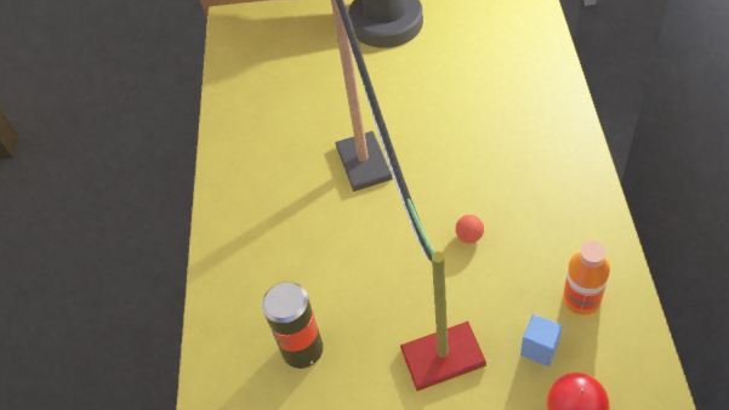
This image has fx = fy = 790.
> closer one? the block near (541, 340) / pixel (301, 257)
The block near (541, 340), by the look of it.
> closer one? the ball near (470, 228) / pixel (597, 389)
Pixel (597, 389), by the look of it.
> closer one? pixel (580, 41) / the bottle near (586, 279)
The bottle near (586, 279), by the look of it.
